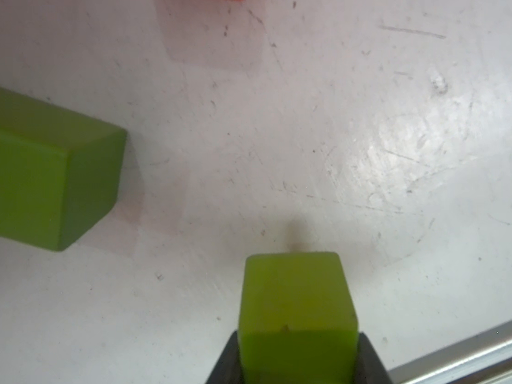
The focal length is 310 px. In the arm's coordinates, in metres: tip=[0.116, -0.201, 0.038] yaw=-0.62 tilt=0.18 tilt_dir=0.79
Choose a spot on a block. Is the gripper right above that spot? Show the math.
Block: at (297, 300)
Where the gripper would land: (293, 349)
Error right in the picture: about 0.001 m
Error up in the picture: about 0.023 m
Picture right, in the arm's axes = (cos(yaw), sin(yaw)) = (cos(-0.62), sin(-0.62)) = (0.814, -0.581)
Picture up, in the arm's axes = (-sin(yaw), cos(yaw)) = (0.581, 0.814)
Move = error right * picture right + error up * picture up = 0.001 * (0.814, -0.581) + 0.023 * (0.581, 0.814) = (0.014, 0.018) m
Target = tip + move = (0.116, -0.201) + (0.014, 0.018) = (0.130, -0.183) m
Length of the move = sqrt(0.014^2 + 0.018^2) = 0.023 m
Lined up (within 0.02 m)? 0.023 >= 0.02, so no
